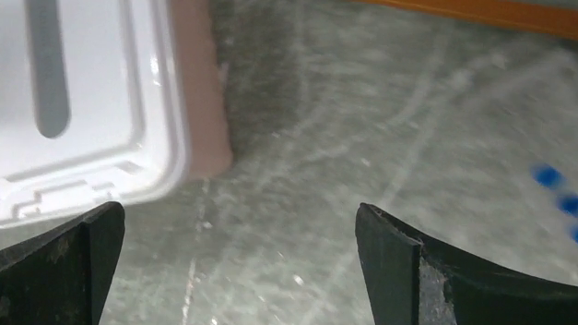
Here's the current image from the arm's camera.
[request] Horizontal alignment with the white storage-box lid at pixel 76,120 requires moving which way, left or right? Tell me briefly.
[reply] Left for the white storage-box lid at pixel 76,120.
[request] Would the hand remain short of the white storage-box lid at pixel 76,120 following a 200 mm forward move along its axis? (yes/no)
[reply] No.
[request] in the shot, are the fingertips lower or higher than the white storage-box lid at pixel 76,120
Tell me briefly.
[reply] The fingertips are lower in the shot.
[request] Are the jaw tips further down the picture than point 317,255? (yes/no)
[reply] No.
